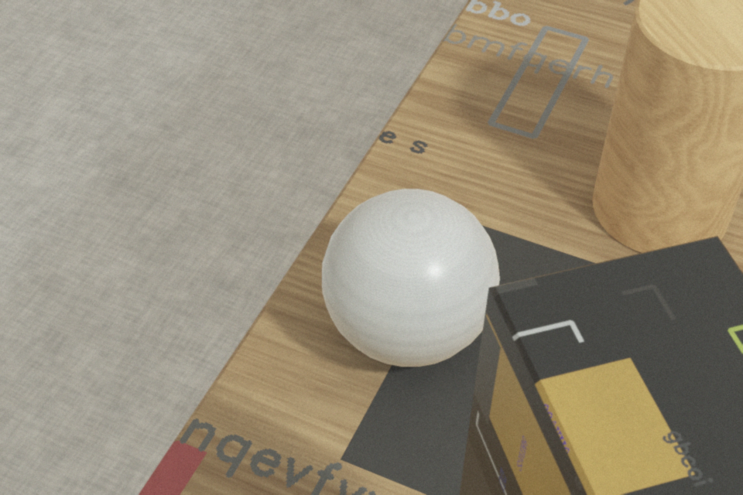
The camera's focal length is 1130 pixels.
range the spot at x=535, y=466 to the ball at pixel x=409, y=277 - 15.9 centimeters
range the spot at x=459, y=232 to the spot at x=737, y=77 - 9.7 centimeters
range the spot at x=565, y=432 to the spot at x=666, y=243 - 25.1 centimeters
